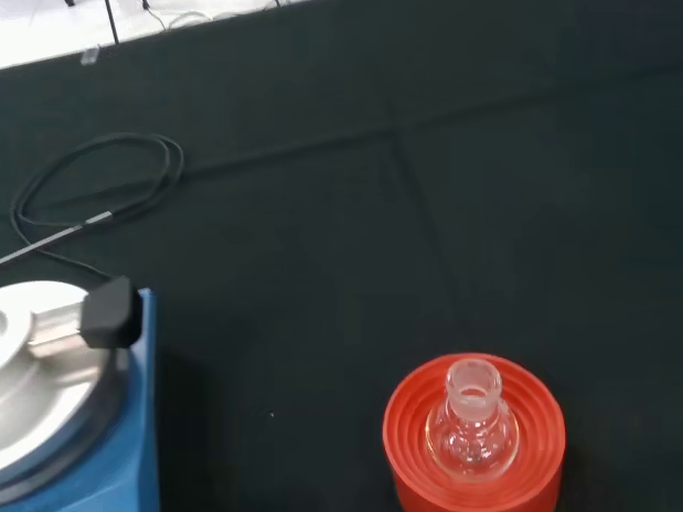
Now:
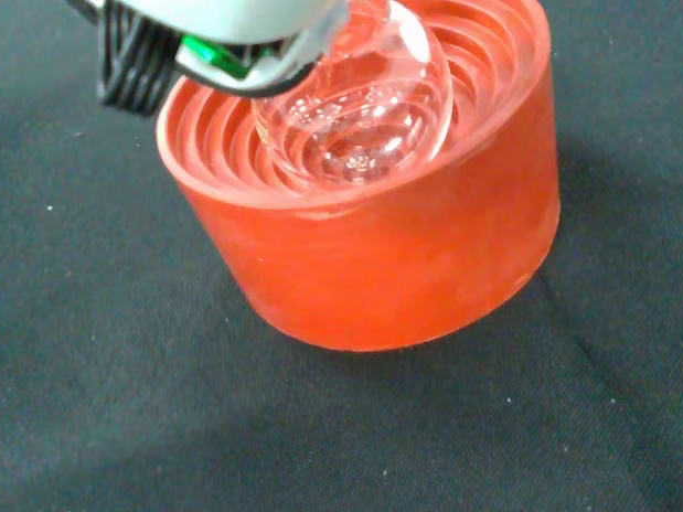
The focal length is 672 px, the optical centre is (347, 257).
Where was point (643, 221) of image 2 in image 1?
[597, 501]
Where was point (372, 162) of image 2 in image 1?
[479, 468]
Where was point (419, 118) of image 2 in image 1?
[504, 454]
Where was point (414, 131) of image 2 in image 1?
[500, 459]
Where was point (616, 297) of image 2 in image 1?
out of view
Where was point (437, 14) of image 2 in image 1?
[511, 386]
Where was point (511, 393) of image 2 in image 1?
out of view
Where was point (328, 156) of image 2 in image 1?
[460, 463]
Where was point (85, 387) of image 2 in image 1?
out of view
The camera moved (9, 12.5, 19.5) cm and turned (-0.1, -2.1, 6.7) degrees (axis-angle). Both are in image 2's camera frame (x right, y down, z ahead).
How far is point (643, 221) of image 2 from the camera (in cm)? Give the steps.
In image 1: (597, 501)
Lens distortion: small
With the camera's turn undone = (597, 501) rotated by (0.1, 2.1, -6.7) degrees = (653, 471)
Disparity in y = 471 - 221 = 250 px
Pixels from centre = 471 - 257 = 214 px
Depth = (focal length * move down - pixels from centre * move ahead) / disparity = (672 * 12.5 - 214 * 19.5) / 250 = (8400 - 4173) / 250 = 4227 / 250 = 16.9 cm
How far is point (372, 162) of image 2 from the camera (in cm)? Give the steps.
In image 1: (479, 468)
Lens distortion: small
With the camera's turn undone = (479, 468) rotated by (0.1, 2.1, -6.7) degrees = (529, 450)
Disparity in y = 450 - 162 = 288 px
Pixels from centre = 450 - 257 = 193 px
Depth = (focal length * move down - pixels from centre * move ahead) / disparity = (672 * 12.5 - 193 * 19.5) / 288 = (8400 - 3763.5) / 288 = 4636.5 / 288 = 16.1 cm
